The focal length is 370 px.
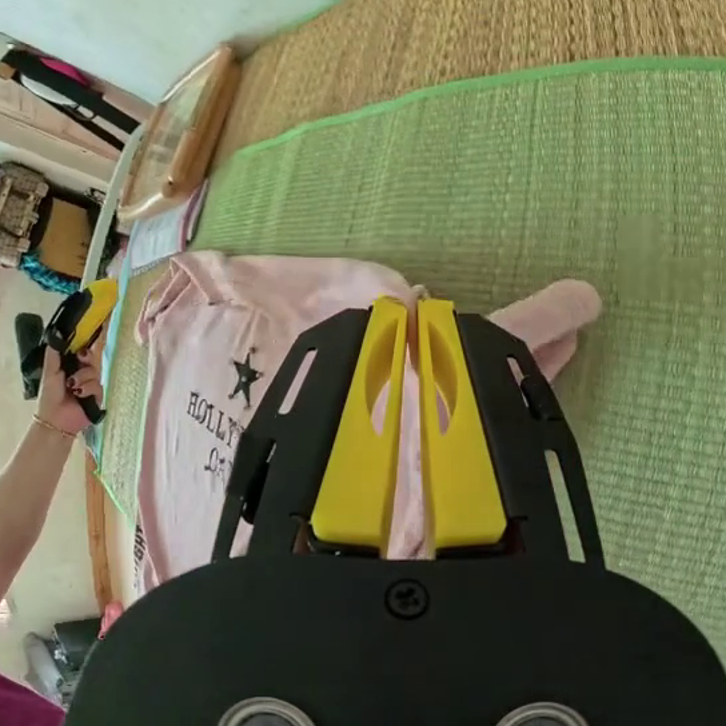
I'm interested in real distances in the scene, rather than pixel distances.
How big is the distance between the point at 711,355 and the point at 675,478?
70mm

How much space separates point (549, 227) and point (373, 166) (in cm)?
17.8

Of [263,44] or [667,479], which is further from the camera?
[263,44]

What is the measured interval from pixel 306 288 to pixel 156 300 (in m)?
0.383

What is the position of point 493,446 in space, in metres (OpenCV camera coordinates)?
(0.026, 0.018, 0.073)

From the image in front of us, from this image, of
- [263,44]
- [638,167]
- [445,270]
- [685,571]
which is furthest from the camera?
[263,44]

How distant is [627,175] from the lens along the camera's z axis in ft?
0.566

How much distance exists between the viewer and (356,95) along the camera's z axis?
0.332 meters

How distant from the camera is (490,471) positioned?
69mm

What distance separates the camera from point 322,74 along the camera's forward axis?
0.375m

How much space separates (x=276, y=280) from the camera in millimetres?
363

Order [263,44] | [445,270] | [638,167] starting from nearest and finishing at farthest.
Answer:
[638,167] → [445,270] → [263,44]

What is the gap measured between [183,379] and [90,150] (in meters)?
1.495

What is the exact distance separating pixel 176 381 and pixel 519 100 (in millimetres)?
536

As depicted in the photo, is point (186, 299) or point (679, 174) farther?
point (186, 299)

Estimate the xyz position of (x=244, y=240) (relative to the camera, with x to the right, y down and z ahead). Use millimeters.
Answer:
(-149, -146, 434)

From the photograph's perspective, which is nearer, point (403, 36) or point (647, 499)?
point (647, 499)

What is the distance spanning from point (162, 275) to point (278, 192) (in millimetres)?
319

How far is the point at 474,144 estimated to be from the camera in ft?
0.797

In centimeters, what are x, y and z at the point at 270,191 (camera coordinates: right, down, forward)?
(-11.6, -20.1, 40.9)

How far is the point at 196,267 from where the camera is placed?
463mm

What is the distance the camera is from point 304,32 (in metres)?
0.418

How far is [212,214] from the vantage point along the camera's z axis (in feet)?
1.650
